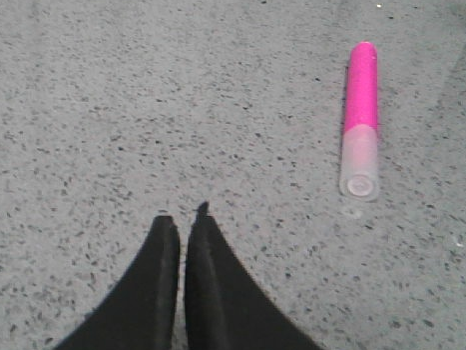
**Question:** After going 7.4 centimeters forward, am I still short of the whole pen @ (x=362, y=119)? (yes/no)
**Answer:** yes

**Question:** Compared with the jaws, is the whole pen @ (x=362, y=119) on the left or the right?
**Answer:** Right, that's it.

